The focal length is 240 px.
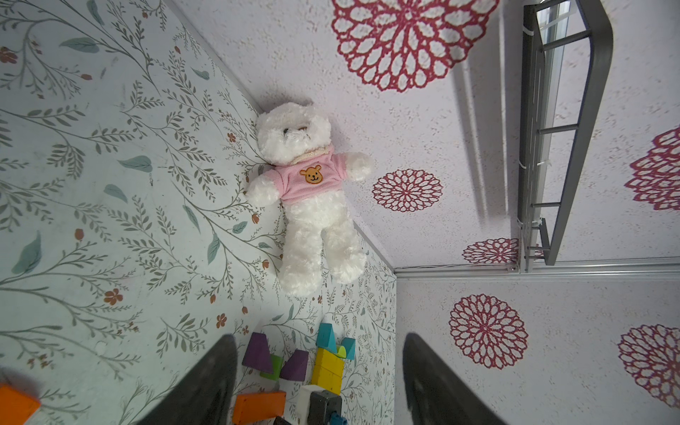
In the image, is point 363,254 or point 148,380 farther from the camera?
point 363,254

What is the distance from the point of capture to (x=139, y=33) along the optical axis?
0.943 ft

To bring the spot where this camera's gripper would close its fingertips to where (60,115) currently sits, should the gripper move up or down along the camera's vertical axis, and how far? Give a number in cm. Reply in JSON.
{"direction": "up", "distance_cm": 13.3}

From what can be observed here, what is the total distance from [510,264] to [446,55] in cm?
72.8

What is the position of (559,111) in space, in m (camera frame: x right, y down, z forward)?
(0.373, -0.147, 0.375)

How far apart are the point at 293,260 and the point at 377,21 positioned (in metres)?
0.343

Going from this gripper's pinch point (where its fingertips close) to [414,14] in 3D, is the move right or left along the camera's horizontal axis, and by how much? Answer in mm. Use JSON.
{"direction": "right", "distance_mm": 121}

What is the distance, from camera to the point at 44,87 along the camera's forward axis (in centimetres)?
21.4

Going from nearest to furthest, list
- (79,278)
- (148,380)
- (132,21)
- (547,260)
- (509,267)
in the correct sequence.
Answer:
(79,278) → (148,380) → (132,21) → (547,260) → (509,267)

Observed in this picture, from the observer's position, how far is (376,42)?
349 mm

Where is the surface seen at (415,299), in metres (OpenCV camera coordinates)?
(0.352, 0.320, 0.915)

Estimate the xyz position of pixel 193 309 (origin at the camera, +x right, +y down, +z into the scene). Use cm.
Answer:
(-15.8, 11.2, 28.9)

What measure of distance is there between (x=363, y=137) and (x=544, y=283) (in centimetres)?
74.9

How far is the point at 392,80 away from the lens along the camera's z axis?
0.388 meters

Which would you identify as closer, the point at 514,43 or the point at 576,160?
the point at 576,160

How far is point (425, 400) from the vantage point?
78 millimetres

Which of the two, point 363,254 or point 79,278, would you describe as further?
point 363,254

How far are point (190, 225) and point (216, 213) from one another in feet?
0.131

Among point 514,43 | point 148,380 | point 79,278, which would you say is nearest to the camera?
point 79,278

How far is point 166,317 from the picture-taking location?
0.869ft

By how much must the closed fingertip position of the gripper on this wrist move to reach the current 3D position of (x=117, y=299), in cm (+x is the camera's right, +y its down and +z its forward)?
(-20.3, 3.1, 13.9)

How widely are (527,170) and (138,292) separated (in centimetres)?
59.1

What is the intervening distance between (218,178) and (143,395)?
0.801ft

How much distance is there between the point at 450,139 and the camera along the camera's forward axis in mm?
459

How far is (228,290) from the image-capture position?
33.1 centimetres

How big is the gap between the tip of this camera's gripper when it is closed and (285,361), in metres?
0.357

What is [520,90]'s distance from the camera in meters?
0.367
